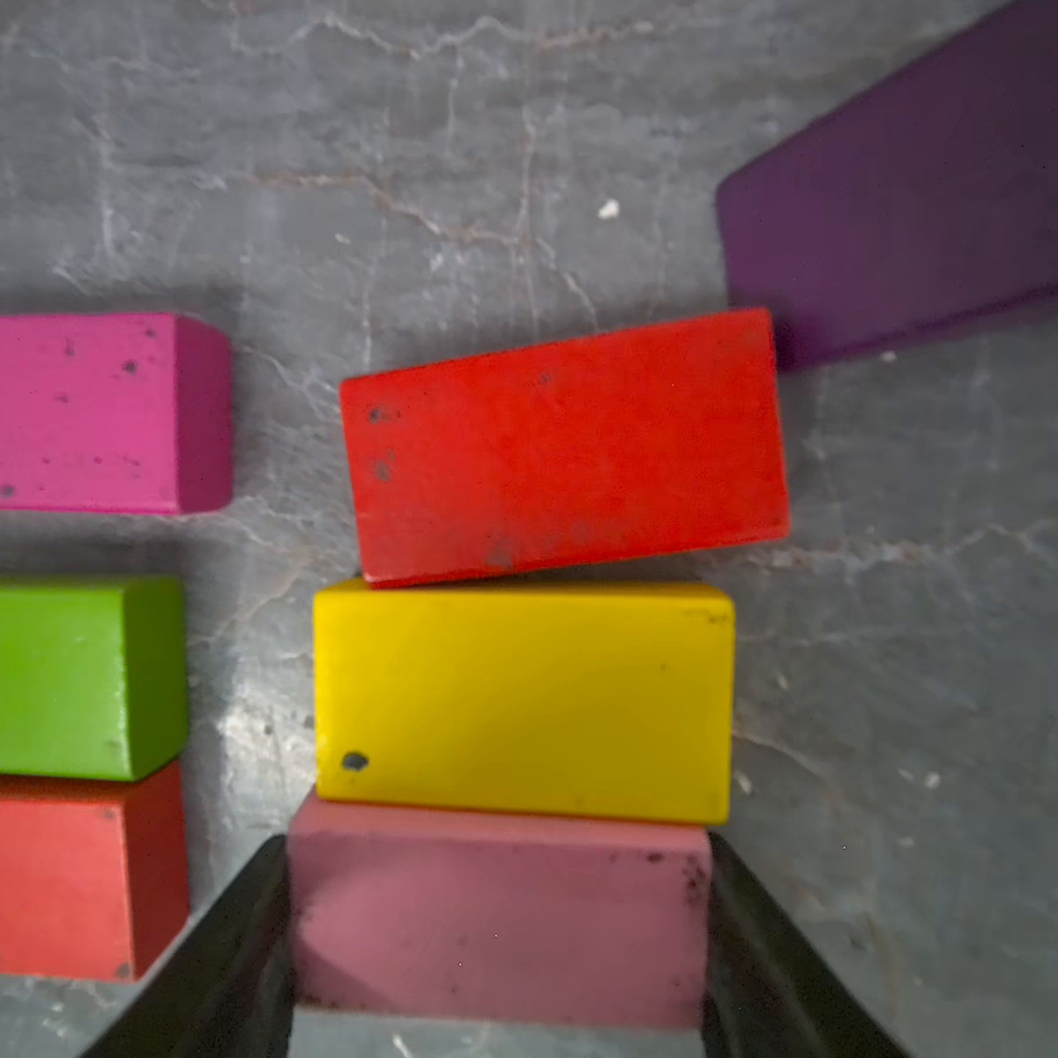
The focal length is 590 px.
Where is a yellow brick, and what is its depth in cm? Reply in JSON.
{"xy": [525, 702], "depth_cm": 8.4}
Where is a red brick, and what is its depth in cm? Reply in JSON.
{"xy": [567, 443], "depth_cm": 8.2}
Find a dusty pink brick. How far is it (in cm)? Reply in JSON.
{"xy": [499, 924], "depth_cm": 8.4}
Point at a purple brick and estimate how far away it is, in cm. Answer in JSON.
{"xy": [928, 183], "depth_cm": 7.0}
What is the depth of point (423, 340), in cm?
9.8
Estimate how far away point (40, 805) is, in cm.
9.5
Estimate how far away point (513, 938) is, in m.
0.08
